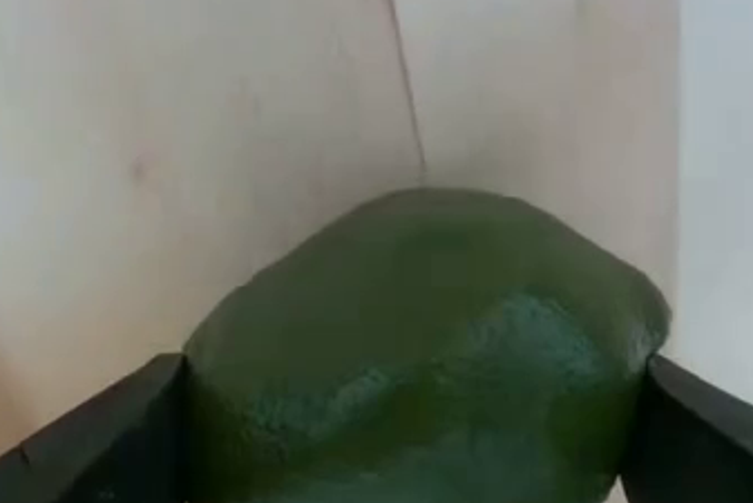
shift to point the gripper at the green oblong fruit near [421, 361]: 0.001 metres right, 0.012 metres up
